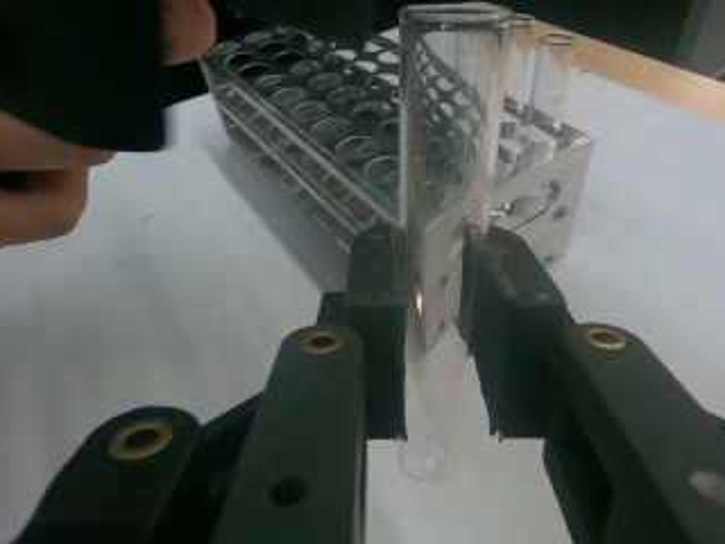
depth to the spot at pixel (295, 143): 25.8 cm.
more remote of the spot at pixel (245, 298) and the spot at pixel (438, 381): The spot at pixel (245, 298).
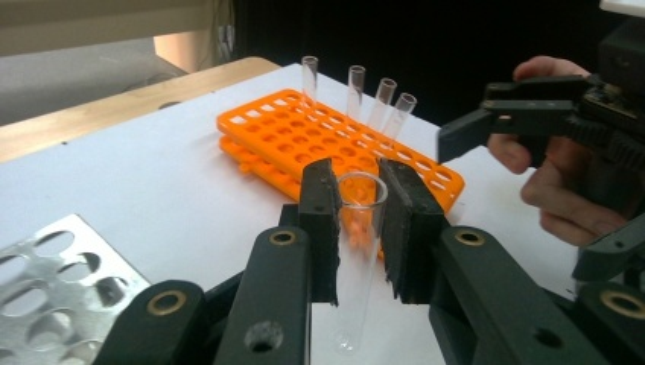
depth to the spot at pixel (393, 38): 110.5 cm.
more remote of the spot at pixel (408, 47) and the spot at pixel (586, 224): The spot at pixel (408, 47).
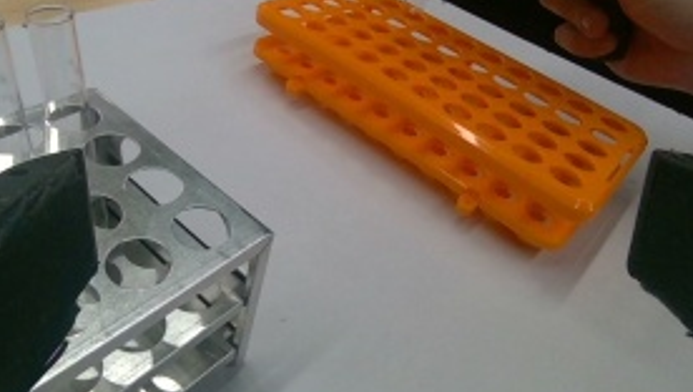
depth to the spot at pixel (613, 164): 31.4 cm.
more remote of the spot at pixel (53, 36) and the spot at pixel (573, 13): The spot at pixel (573, 13).
